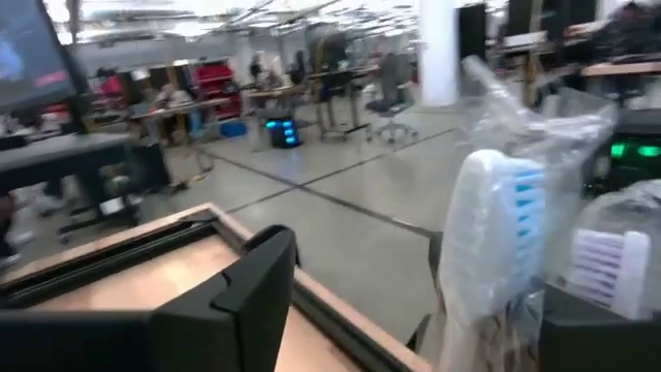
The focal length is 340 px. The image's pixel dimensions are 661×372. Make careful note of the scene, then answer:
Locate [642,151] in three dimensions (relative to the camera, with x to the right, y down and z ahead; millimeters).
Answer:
(1776, -200, 1897)

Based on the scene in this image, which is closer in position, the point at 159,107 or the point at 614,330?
the point at 614,330

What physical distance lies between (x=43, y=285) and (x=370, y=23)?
565.5cm

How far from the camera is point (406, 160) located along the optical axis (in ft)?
11.662

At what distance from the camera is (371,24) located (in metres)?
5.312

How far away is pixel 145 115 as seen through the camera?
5519mm

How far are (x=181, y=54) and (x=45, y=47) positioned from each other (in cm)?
559.1

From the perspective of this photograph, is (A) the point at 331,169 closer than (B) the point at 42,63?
No

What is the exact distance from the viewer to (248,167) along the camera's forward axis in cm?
420.8

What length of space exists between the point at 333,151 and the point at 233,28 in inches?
115.96

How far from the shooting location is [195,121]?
5931 millimetres

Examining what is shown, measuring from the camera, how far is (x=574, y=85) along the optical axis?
2.688m

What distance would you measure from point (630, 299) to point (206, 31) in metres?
6.360

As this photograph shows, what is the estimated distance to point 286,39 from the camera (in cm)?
552.6

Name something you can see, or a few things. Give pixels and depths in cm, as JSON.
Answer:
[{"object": "wrapped brush", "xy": [495, 221], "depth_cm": 7.1}]

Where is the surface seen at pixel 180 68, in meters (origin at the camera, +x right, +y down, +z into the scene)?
(-2.533, -1.986, 5.635)

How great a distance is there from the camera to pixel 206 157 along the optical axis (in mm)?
4962

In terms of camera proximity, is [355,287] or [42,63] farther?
[355,287]
